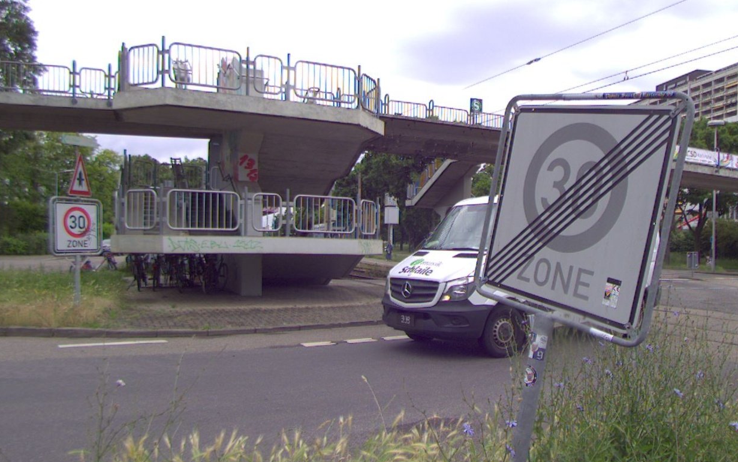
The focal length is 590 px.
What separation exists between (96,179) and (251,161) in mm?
74980

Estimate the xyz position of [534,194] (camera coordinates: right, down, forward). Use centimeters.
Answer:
(72, -15, 252)

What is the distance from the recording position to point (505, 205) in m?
2.64

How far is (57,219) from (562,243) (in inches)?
406

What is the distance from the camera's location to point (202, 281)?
15.2 meters

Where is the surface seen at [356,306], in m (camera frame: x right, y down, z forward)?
(-0.25, 1.53, 12.42)

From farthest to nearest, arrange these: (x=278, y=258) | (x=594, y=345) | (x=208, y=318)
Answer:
(x=278, y=258), (x=208, y=318), (x=594, y=345)

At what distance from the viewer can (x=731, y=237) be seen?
62557 mm

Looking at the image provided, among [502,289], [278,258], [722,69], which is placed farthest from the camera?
[278,258]

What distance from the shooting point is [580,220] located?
232cm

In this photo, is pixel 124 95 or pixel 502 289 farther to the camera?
pixel 124 95

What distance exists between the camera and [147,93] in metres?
12.3

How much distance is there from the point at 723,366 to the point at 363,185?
5212 cm

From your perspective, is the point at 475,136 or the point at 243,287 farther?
the point at 475,136

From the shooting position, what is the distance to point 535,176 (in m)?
2.52

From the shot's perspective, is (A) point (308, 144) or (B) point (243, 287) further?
(A) point (308, 144)

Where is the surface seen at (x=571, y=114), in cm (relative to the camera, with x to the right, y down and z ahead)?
(84, -46, 240)

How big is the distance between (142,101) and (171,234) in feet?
8.76

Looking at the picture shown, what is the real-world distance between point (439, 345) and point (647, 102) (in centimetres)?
670

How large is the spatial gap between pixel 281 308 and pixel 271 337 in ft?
9.58

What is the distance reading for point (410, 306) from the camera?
8.58m

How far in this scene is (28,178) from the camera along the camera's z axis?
7846cm

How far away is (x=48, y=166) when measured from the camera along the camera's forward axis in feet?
252
